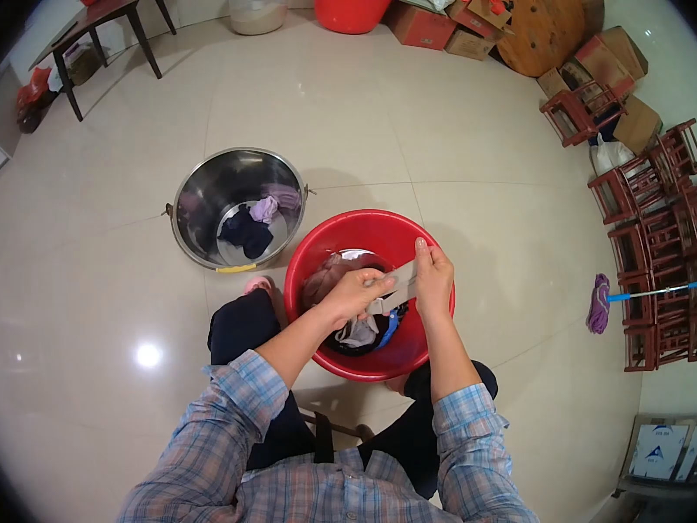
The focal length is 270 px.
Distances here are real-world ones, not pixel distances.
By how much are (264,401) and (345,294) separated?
194mm

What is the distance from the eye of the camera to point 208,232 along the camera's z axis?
77.0 cm

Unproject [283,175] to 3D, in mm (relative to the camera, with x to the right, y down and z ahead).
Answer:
(-163, -213, 630)

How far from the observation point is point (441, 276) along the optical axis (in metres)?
0.383

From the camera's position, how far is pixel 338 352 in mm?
653

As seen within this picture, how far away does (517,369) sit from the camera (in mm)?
1038

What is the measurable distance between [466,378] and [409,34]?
1866mm

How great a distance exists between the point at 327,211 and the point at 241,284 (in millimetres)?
396

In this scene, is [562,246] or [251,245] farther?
[562,246]

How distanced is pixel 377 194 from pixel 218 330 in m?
0.785

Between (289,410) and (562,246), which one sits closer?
(289,410)

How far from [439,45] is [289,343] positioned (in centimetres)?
201.2

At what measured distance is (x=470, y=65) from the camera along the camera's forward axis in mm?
1467

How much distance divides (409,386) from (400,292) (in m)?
0.469

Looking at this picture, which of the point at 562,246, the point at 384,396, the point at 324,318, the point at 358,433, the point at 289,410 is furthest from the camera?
the point at 562,246

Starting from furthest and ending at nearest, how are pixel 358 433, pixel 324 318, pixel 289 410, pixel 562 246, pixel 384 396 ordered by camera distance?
pixel 562 246 → pixel 384 396 → pixel 358 433 → pixel 289 410 → pixel 324 318

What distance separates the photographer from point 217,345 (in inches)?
14.32

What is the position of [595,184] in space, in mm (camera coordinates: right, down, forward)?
(2005, -637, 1412)

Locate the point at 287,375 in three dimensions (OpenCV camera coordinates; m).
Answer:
(-0.083, 0.154, 0.334)

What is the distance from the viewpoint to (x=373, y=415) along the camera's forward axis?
787 mm

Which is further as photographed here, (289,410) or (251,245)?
(251,245)

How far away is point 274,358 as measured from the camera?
33.2cm

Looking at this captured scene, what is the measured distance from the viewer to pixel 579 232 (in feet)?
4.313
